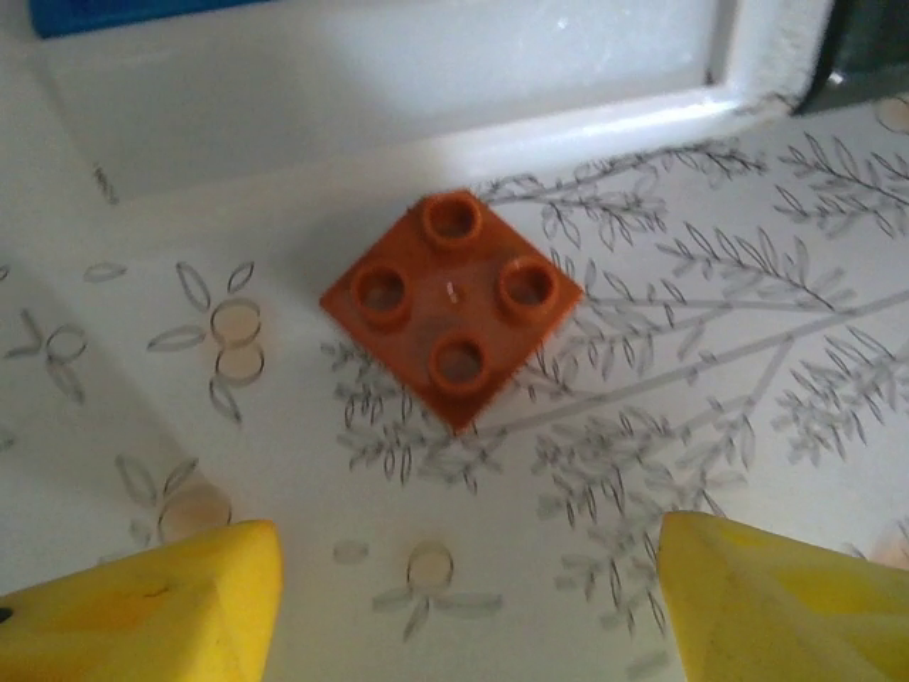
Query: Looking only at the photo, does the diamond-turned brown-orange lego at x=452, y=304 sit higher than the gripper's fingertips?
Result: Yes.
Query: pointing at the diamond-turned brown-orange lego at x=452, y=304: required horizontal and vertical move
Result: 0 centimeters left, 4 centimeters up.
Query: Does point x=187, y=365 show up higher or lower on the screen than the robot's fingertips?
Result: Higher.
